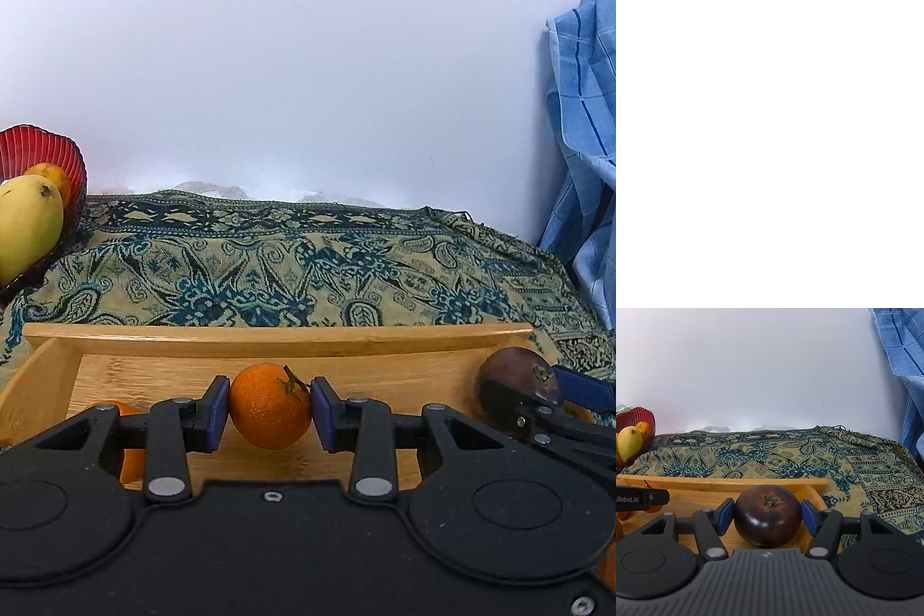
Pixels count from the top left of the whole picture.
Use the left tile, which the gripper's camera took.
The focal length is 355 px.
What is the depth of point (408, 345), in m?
0.230
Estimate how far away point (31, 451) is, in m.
0.061
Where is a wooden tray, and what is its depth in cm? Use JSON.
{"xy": [274, 339], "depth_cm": 21.6}
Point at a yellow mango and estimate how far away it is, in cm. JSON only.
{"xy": [22, 227], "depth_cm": 23.0}
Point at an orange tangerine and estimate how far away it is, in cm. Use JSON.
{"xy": [269, 405], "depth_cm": 12.8}
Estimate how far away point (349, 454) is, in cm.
17.8
